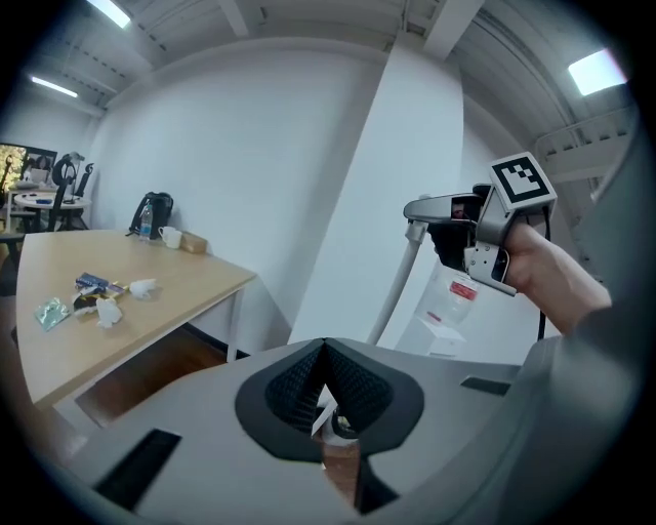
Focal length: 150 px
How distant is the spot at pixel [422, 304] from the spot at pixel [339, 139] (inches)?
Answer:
43.7 inches.
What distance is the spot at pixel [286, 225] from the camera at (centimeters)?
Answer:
86.6 centimeters.
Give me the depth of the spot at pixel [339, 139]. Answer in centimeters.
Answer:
79.0 centimeters.
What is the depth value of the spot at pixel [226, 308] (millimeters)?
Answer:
942 millimeters.
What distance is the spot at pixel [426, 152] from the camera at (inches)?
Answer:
22.3 inches.
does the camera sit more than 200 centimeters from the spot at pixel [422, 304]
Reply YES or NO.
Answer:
NO.
